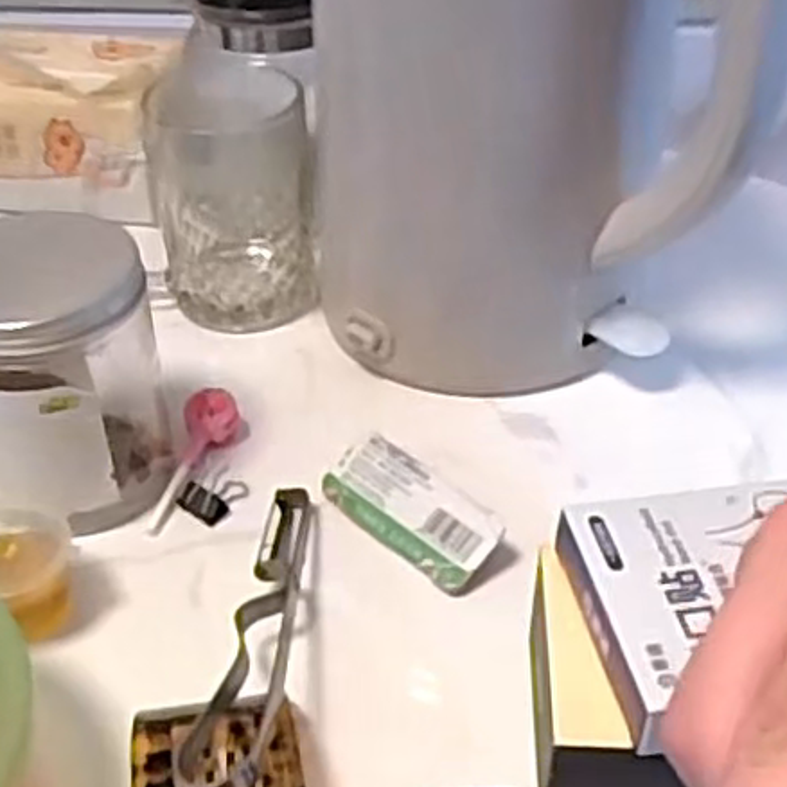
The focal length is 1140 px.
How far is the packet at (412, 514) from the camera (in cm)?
45.0
